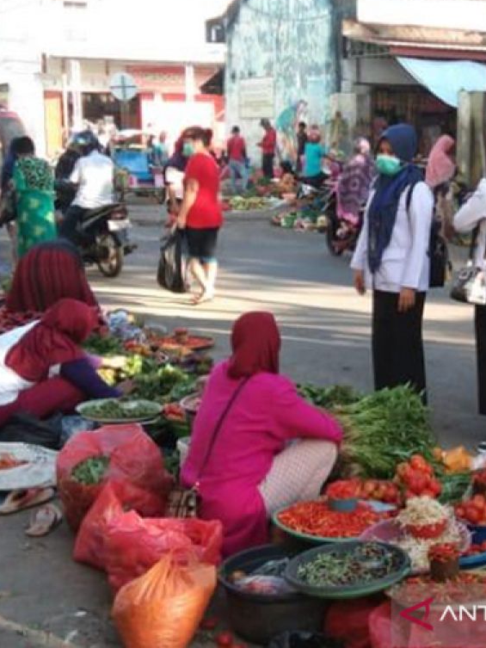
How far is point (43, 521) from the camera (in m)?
5.352
